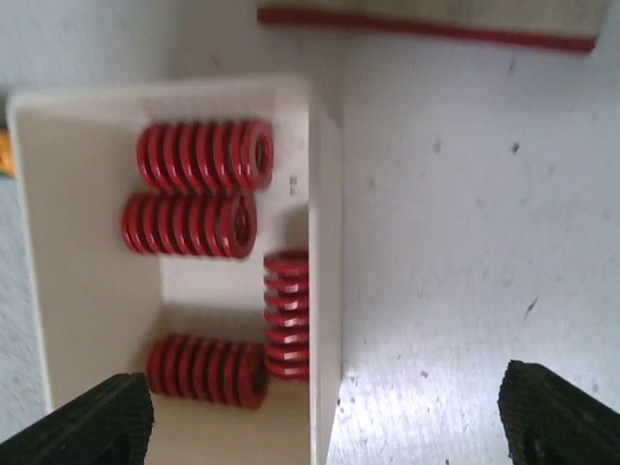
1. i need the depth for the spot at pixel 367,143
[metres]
0.191
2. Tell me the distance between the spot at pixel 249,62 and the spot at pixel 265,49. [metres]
0.009
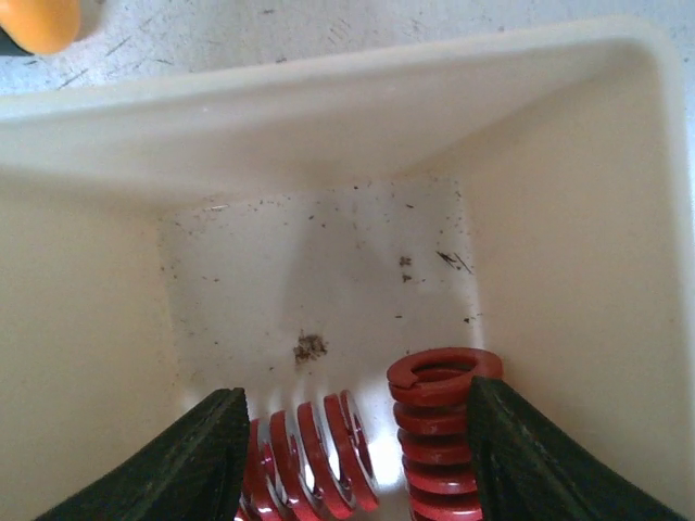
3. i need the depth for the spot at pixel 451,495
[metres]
0.103
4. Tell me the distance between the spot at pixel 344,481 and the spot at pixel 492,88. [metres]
0.098
